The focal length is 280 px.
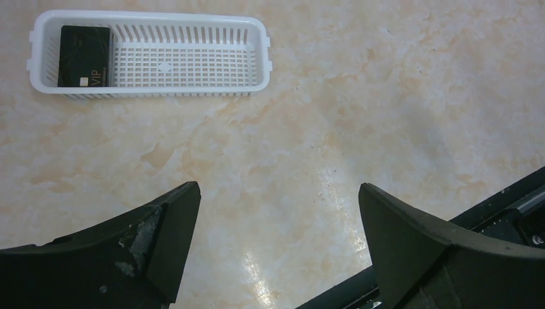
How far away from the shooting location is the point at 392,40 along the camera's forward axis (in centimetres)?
44.8

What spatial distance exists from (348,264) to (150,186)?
27.2cm

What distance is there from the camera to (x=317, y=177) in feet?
1.248

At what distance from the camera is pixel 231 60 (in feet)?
1.284

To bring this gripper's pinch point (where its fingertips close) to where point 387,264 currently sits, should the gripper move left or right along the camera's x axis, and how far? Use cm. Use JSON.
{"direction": "right", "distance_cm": 4.4}

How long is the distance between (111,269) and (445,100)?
1.630 ft

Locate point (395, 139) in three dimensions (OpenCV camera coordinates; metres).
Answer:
(0.176, -0.023, 0.412)

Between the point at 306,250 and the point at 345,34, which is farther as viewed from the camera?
the point at 345,34

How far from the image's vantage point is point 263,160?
373mm

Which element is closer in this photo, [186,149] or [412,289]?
[412,289]

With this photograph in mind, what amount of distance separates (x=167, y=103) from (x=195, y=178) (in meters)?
0.107

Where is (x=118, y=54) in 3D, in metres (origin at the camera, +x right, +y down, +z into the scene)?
(-0.210, -0.133, 0.365)

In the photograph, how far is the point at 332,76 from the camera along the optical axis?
41.6 cm

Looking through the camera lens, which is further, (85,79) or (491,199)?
(491,199)

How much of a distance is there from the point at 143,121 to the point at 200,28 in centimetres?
14.4

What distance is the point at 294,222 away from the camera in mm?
363

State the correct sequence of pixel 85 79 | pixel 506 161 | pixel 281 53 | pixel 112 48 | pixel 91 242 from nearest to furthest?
pixel 91 242, pixel 85 79, pixel 112 48, pixel 281 53, pixel 506 161

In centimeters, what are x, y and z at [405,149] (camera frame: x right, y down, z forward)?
(19.1, -0.8, 41.1)

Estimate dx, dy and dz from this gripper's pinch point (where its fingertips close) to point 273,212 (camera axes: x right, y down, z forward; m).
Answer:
(-0.005, 0.056, 0.212)

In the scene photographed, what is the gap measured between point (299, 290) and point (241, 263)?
81 mm

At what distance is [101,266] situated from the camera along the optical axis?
2.70 inches

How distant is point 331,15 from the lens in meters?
0.439

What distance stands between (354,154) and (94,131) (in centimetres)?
34.5

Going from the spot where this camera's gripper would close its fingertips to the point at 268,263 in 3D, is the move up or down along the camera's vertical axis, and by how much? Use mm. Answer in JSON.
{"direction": "down", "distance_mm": 117}

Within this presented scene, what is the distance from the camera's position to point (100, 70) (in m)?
0.334

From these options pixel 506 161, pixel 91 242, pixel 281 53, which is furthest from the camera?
pixel 506 161

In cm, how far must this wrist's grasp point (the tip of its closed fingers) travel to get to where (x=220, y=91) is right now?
22.4
